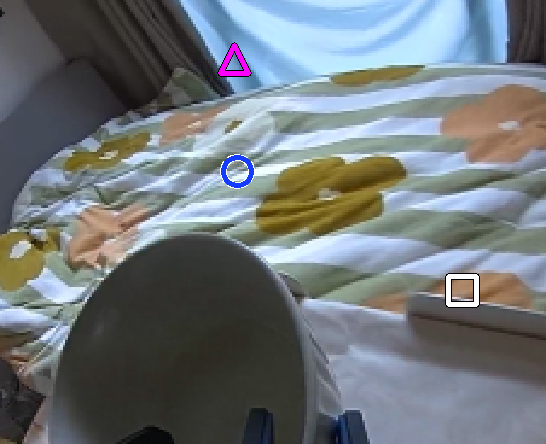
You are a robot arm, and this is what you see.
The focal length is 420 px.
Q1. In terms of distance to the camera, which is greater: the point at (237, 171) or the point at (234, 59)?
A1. The point at (234, 59).

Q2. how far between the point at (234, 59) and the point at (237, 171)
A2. 78.1 cm.

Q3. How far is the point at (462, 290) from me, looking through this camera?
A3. 51.7 cm.

